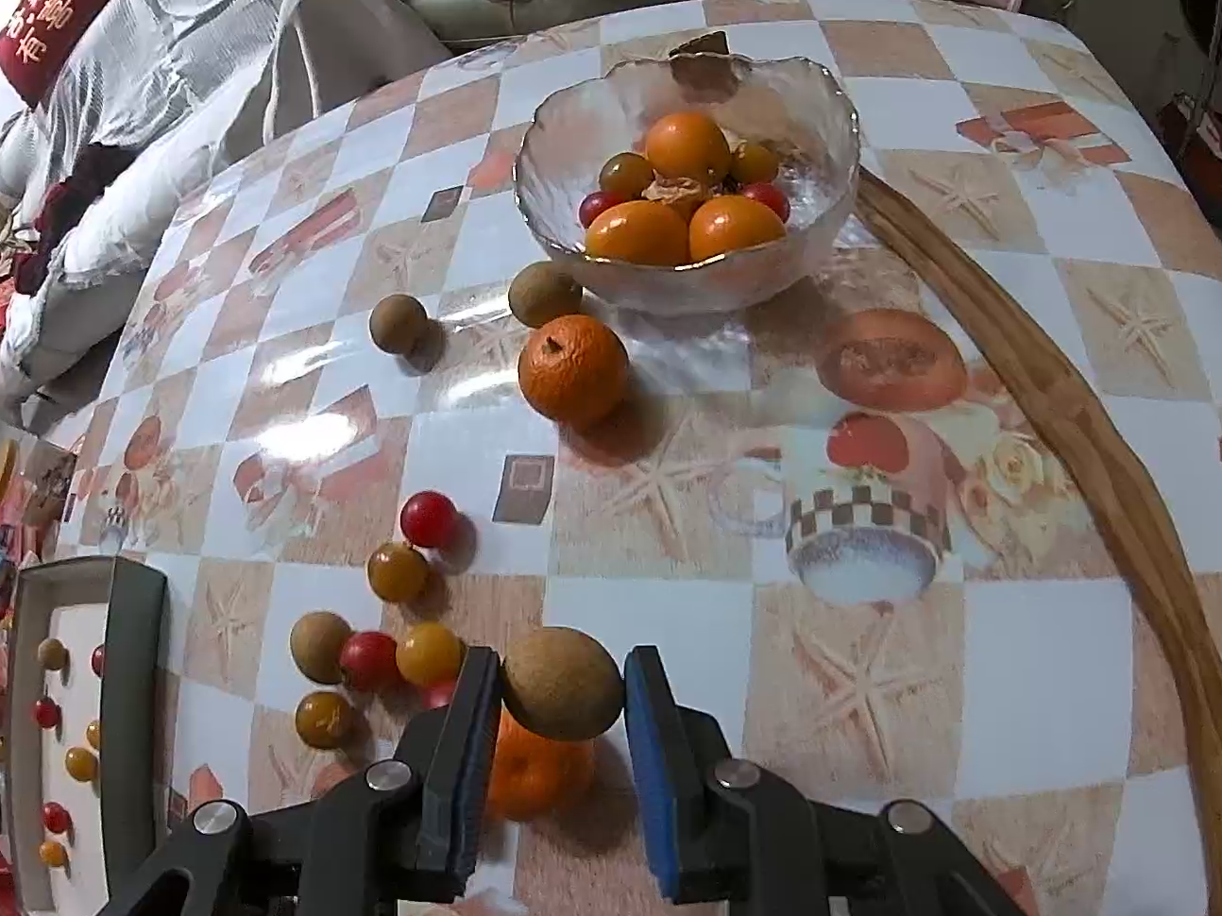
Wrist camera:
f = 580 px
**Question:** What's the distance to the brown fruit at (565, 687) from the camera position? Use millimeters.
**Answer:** I'd estimate 112mm.

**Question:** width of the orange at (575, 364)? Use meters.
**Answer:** About 0.035m across.

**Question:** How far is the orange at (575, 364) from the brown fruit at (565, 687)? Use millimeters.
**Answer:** About 103mm, straight-line.

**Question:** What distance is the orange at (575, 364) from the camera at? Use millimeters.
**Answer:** The depth is 175mm.

